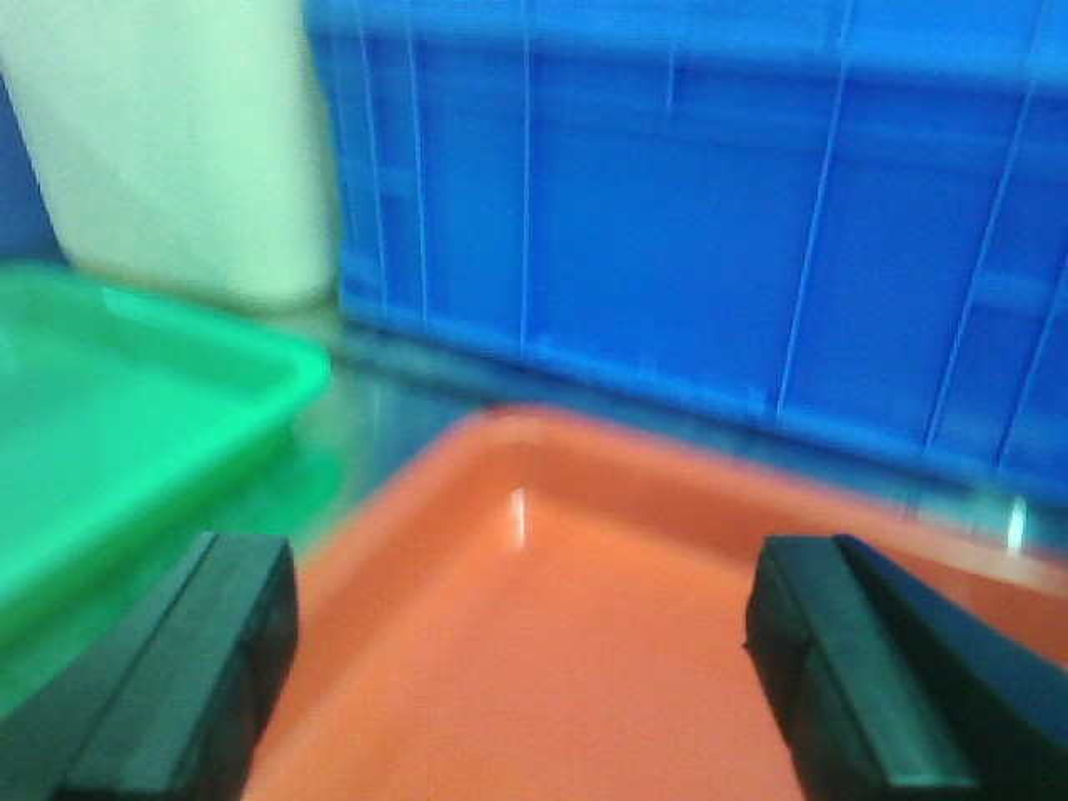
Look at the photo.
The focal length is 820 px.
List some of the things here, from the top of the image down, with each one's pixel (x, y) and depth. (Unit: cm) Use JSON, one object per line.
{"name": "white plastic container", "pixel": [174, 146], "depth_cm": 48.1}
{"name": "blue plastic crate", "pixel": [843, 224], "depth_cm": 35.1}
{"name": "green plastic tray", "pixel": [124, 413], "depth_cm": 41.0}
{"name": "orange plastic tray", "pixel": [544, 604], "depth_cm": 29.6}

